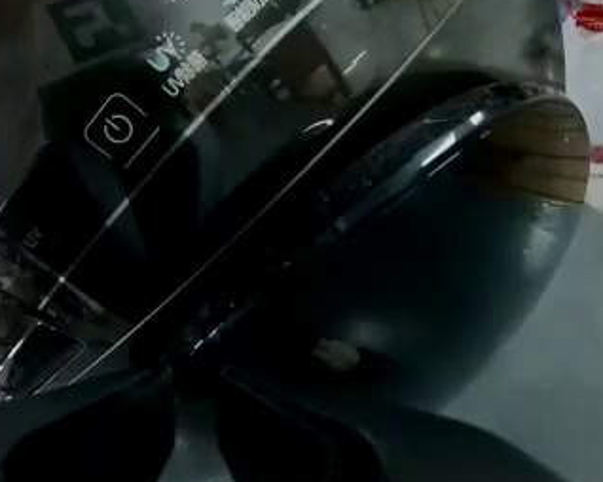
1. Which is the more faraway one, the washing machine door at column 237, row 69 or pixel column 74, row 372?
Pixel column 74, row 372.
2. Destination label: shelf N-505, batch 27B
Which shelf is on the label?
N-505
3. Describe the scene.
A glossy dark panel with a power symbol and UV markings fills the upper left, with reflections on its surface. Beside it is a large, dark, rounded shiny piece with a brownish patch near its upper right end. Gripper fingers show along the bottom edge.
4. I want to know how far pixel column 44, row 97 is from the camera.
Approx. 5.3 centimeters.
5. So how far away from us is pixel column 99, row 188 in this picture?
Approx. 7.4 centimeters.
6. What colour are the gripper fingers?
Black
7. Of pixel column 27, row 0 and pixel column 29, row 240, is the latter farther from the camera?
Yep.
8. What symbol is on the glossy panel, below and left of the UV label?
A power symbol
